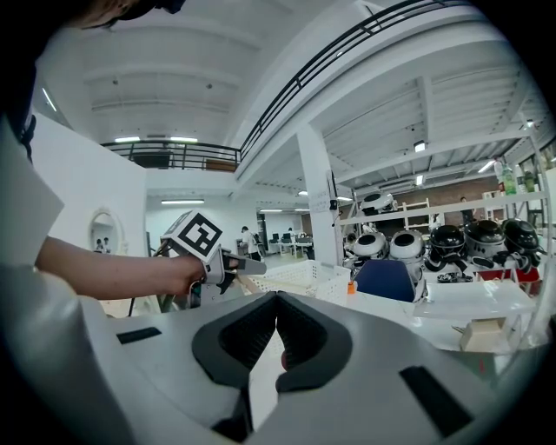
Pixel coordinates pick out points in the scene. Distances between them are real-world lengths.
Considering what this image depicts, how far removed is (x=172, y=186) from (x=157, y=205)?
4.861 ft

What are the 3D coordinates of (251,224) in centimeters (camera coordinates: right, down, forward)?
(-100.6, -3.8, 480.4)

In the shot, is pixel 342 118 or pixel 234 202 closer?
pixel 342 118

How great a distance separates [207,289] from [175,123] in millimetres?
6790

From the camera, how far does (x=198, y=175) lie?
2.800 metres

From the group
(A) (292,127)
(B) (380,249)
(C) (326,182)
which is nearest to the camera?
(B) (380,249)

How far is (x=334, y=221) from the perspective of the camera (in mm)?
1232

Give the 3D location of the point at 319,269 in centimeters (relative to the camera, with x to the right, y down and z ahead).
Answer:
(18.6, 20.1, 56.7)

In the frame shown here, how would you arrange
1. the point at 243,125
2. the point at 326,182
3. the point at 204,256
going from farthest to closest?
1. the point at 243,125
2. the point at 326,182
3. the point at 204,256

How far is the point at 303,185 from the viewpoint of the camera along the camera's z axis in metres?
4.306

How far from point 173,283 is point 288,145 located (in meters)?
2.096

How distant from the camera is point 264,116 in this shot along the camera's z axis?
2.339 meters

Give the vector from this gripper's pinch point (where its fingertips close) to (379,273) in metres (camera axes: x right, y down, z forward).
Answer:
(0.710, 0.280, 0.647)

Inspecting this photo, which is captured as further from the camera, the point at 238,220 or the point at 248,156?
the point at 238,220

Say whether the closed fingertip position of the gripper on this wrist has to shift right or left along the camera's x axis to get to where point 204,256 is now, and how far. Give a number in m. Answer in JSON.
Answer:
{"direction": "left", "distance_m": 0.102}

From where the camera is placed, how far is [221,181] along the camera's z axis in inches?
121.92

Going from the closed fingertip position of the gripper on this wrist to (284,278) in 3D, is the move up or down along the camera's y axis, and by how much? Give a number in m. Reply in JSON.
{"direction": "down", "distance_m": 0.183}

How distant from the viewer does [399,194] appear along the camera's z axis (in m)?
4.035

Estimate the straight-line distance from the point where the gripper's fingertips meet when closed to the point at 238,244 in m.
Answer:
4.637

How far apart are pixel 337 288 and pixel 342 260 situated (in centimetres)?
101.8

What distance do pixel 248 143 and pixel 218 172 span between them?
110.5cm

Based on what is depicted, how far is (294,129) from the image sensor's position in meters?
1.503

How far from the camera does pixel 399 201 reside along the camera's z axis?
4220mm

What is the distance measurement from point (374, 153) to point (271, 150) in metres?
2.348

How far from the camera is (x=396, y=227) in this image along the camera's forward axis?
420.5 centimetres

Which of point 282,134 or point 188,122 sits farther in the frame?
point 188,122

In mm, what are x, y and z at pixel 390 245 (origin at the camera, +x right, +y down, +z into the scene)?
(1031, 182, 985)
